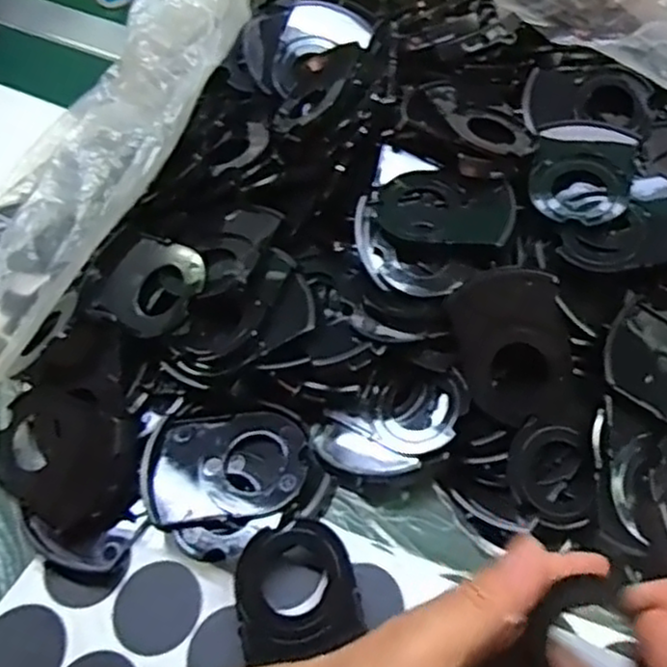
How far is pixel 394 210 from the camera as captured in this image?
1.299 ft

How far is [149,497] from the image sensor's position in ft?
1.211

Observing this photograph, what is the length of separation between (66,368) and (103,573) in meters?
0.109

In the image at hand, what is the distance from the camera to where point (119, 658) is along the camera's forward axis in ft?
1.151

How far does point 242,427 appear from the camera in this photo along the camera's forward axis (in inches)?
15.14

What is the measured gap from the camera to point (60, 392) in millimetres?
407

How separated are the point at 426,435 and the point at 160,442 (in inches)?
5.37

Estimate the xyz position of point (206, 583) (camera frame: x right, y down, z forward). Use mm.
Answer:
(-59, 117, 364)

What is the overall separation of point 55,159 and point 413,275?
244mm

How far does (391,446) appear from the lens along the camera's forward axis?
1.218 ft

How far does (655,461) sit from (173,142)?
312 mm

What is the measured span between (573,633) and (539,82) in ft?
0.992

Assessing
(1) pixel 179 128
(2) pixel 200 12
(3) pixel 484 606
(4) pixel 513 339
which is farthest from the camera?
(2) pixel 200 12

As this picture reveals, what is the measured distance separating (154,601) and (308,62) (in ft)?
1.099

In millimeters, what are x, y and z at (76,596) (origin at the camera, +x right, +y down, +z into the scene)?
(-119, 122, 366)

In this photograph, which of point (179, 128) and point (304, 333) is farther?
point (179, 128)

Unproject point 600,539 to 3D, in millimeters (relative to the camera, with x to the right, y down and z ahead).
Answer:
(128, 97, 343)

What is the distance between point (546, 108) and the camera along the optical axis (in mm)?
411

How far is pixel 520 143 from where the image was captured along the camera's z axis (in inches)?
15.54

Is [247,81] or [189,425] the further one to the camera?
[247,81]

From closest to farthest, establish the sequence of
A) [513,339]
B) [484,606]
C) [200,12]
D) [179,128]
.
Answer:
[484,606] → [513,339] → [179,128] → [200,12]

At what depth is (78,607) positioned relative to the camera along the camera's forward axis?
1.192ft

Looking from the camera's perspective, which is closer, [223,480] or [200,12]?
[223,480]
